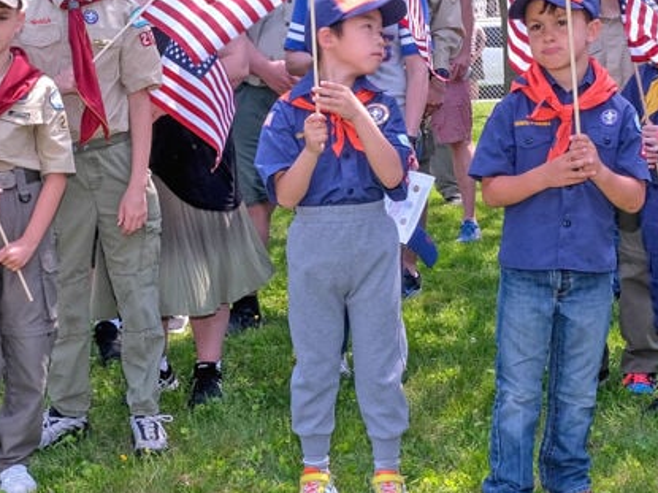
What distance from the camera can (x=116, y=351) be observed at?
22.8 ft

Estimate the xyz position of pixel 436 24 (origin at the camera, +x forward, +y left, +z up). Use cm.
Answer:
(681, -60, 125)

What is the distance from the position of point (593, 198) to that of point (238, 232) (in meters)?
2.27

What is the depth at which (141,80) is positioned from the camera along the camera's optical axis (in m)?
5.35

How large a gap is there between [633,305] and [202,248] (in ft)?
6.97

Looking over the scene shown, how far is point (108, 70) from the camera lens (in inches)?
211

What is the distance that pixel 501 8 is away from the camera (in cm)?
1309

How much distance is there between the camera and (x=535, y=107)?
14.4 ft

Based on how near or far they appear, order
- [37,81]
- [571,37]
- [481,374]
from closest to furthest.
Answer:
1. [571,37]
2. [37,81]
3. [481,374]

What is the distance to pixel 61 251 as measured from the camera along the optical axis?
5.44 m

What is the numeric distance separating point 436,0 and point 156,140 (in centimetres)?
192

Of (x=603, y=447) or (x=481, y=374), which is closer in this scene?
(x=603, y=447)

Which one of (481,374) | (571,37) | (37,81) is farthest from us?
(481,374)

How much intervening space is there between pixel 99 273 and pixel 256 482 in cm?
136

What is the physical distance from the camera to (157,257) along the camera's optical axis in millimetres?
5641

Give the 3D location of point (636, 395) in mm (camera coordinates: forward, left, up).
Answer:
(5974, -1480, -718)

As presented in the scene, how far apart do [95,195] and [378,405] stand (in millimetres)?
1685

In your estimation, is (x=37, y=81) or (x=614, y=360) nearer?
(x=37, y=81)

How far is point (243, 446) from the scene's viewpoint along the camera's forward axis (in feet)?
17.8

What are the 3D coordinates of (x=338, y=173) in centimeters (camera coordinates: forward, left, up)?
(452, -3, 27)

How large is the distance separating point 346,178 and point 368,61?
0.45 m

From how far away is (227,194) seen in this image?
5.95 metres

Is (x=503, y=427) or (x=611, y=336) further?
(x=611, y=336)
